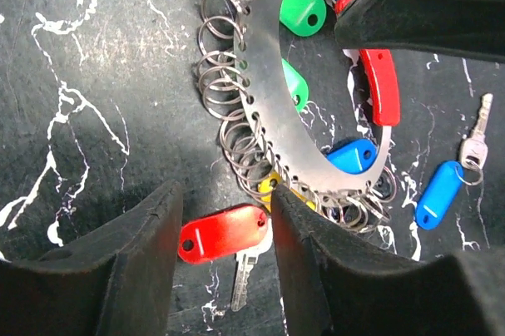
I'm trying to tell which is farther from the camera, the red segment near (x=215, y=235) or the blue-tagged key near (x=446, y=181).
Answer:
the blue-tagged key
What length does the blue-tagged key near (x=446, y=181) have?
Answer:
about 4.9 centimetres
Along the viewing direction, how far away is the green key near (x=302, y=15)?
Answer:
about 18.1 centimetres
